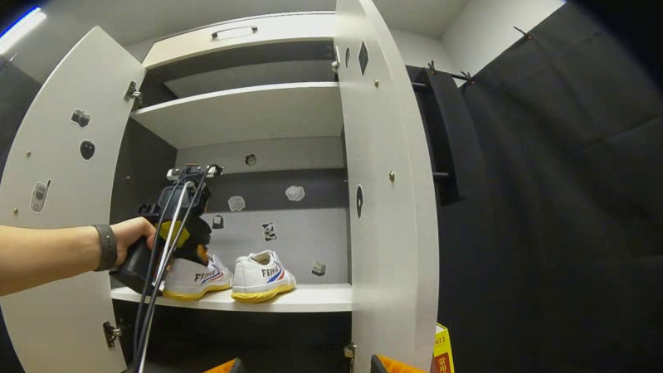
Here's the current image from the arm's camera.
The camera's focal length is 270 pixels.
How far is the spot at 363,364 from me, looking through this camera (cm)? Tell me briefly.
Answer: The spot at 363,364 has a depth from the camera of 23.9 cm.
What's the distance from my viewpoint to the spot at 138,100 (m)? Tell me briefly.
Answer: Relative to the camera, the spot at 138,100 sits at a depth of 0.481 m.
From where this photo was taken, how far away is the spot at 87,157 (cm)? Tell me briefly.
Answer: The range from the camera to the spot at 87,157 is 32.8 cm.
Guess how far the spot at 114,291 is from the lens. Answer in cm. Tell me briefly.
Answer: The spot at 114,291 has a depth from the camera of 34.7 cm.
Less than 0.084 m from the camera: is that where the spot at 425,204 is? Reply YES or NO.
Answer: NO
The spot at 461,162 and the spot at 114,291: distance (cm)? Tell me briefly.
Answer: From the spot at 461,162 to the spot at 114,291 it is 116.1 cm.
